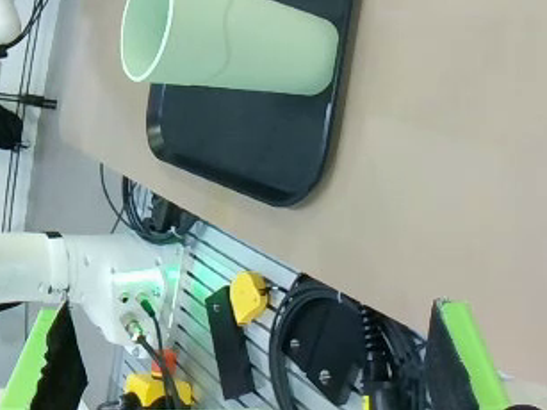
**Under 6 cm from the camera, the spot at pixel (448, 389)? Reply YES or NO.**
NO

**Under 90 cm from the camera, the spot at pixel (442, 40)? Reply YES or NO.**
YES

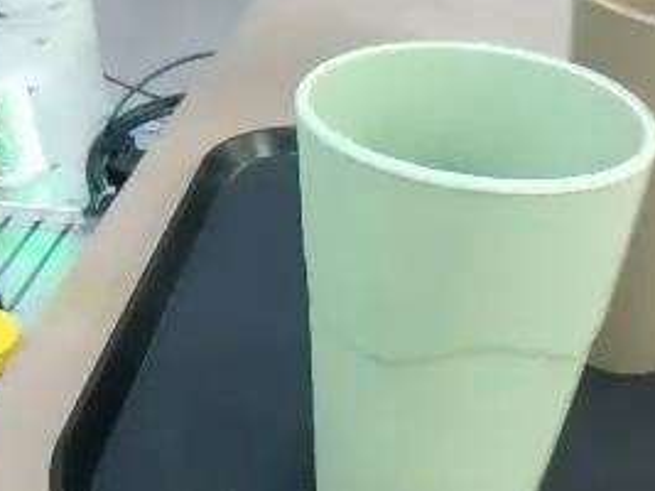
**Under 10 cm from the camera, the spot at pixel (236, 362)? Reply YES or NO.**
NO

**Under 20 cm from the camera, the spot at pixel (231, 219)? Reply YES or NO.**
NO

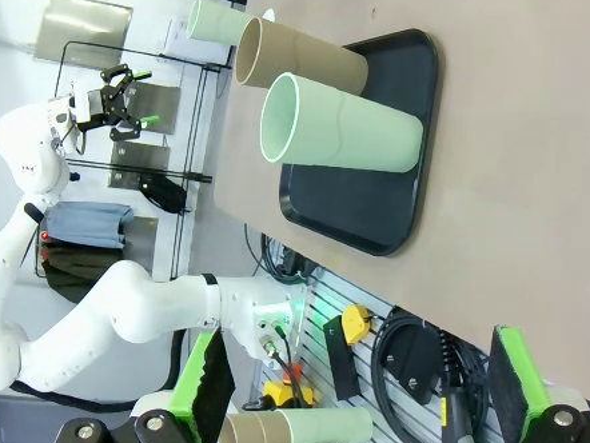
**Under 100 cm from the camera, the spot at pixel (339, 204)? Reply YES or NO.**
YES

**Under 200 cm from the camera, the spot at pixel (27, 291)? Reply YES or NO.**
NO

